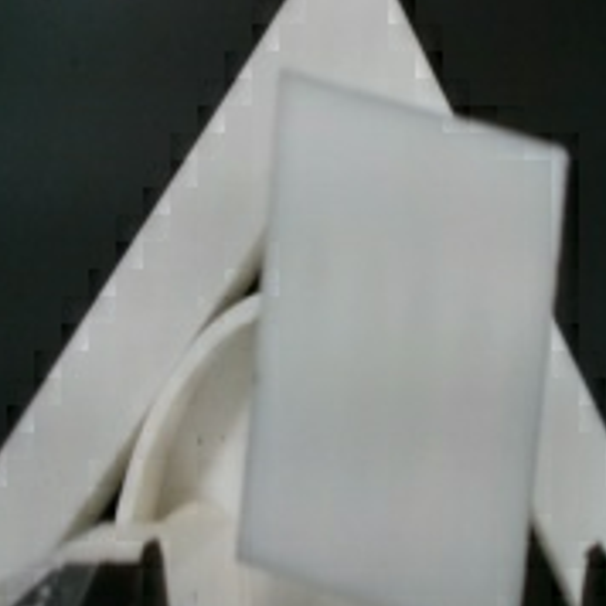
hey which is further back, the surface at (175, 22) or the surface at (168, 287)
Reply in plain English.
It would be the surface at (175, 22).
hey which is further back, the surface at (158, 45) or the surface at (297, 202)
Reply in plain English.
It would be the surface at (158, 45).
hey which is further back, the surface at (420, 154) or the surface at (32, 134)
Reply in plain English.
It would be the surface at (32, 134).
